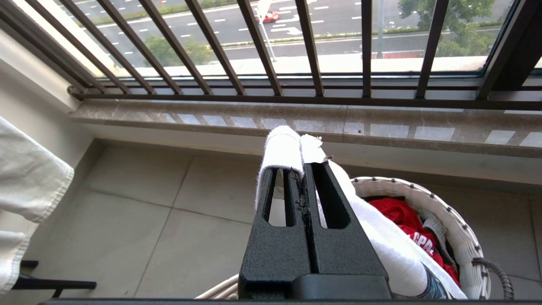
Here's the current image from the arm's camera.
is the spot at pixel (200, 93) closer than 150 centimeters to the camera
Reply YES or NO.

YES

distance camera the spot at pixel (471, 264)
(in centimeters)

Around 50.5 centimeters

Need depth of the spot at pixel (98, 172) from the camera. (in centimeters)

Around 141.9 centimeters

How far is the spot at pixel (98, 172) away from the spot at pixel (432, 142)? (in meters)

Around 1.509 meters

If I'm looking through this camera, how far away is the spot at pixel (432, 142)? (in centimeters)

Around 68.9 centimeters

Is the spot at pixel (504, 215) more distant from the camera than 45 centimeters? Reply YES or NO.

YES

